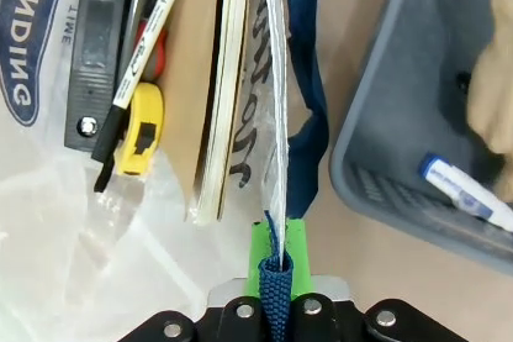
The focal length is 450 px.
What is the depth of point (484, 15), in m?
0.31
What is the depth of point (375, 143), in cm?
33.1
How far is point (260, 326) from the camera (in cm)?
9.4
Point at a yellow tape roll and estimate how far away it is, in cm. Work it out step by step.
Pixel: (146, 126)
Edge pixels: (130, 174), (154, 86)
Span in the image = √((154 − 130)² + (174 − 86)²) = 91 px
Physical span ≈ 6.4 cm
Depth = focal length × physical span ÷ span in the image = 450 × 6.4 ÷ 91 = 31.6 cm
